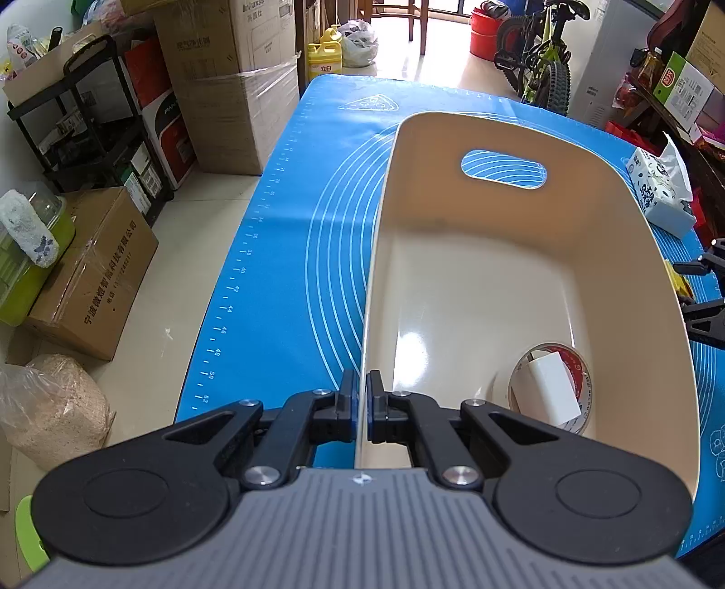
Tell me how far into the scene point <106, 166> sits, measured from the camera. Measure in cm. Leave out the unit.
62.8

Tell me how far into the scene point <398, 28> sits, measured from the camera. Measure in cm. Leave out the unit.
186.6

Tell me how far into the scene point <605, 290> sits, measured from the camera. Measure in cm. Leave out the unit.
23.4

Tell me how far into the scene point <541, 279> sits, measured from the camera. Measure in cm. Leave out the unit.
29.0

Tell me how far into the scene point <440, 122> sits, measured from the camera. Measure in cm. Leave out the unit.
23.1

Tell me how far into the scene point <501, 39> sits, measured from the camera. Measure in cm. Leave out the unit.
120.1

